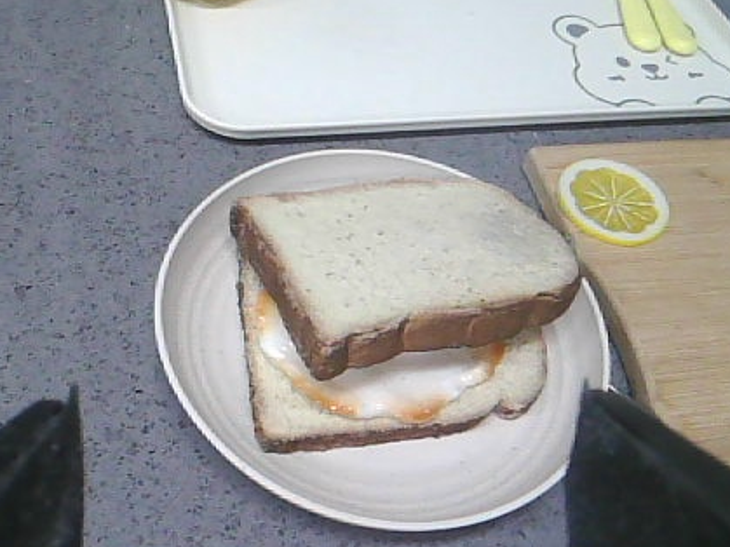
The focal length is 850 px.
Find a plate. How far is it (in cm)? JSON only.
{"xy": [462, 479], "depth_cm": 34.9}
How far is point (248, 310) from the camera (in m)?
0.370
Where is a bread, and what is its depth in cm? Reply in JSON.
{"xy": [377, 270], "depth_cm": 35.0}
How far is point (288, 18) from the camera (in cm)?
54.0
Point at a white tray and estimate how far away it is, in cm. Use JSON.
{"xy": [434, 6], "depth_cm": 57.2}
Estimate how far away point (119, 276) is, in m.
0.396
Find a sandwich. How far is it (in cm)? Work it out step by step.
Location: (399, 298)
Edges: (243, 328), (577, 290)
Apparent span = √((577 − 243)² + (328 − 290)²) = 336 px
Physical span ≈ 14.2 cm
Distance = focal length × physical span ÷ apparent span = 850 × 14.2 ÷ 336 = 35.9 cm
